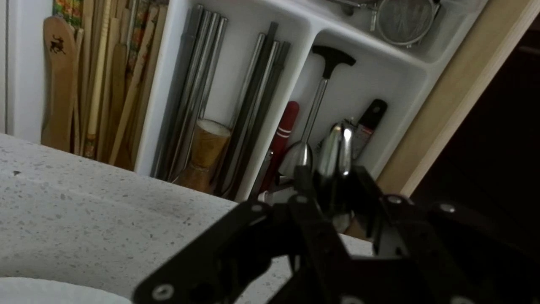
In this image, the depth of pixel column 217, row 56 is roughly 31.1 cm.
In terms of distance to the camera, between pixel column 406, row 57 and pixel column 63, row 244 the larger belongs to pixel column 406, row 57.
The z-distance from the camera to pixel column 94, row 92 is 31.2 cm.
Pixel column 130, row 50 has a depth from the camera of 29.9 cm.
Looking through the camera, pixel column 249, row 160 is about 35.6 cm away.
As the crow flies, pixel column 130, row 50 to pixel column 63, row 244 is 18.3 cm.
